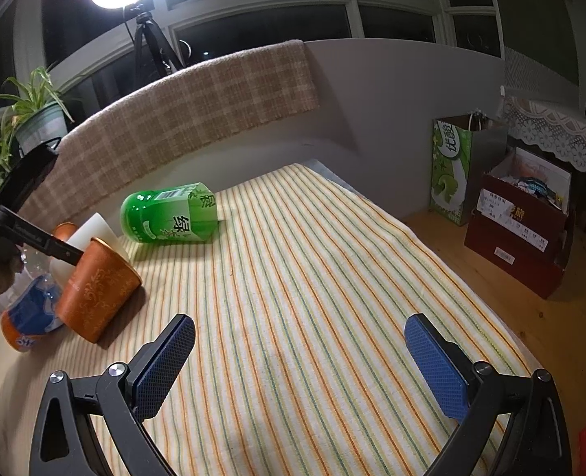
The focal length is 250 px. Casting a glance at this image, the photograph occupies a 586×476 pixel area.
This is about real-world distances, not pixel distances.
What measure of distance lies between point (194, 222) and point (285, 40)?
1071 millimetres

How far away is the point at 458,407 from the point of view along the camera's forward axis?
0.051 meters

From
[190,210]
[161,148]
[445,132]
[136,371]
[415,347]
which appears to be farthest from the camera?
[445,132]

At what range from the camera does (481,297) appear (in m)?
0.356

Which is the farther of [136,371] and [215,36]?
[215,36]

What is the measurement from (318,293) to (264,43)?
1.121m

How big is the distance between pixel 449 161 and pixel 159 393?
59.1cm

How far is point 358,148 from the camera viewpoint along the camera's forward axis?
43.4 centimetres

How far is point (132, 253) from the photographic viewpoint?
0.873 ft

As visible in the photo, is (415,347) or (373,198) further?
(373,198)

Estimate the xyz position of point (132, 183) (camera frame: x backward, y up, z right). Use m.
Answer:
(-0.320, 0.083, -0.244)

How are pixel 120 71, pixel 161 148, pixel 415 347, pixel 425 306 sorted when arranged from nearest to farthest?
pixel 415 347 → pixel 425 306 → pixel 161 148 → pixel 120 71

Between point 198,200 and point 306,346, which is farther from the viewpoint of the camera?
point 198,200

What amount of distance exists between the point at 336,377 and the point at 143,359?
96mm

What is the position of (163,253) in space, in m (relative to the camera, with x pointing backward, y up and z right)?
(-0.248, -0.017, -0.142)

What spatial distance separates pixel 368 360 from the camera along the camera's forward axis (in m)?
0.120

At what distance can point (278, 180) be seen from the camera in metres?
0.318

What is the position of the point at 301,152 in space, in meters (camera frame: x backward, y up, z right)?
(-0.401, 0.142, 0.014)

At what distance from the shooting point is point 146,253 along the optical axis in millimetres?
257

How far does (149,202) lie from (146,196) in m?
0.019

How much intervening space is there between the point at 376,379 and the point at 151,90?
39.7cm

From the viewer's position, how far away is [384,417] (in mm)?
93

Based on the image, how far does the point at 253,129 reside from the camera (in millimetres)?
352
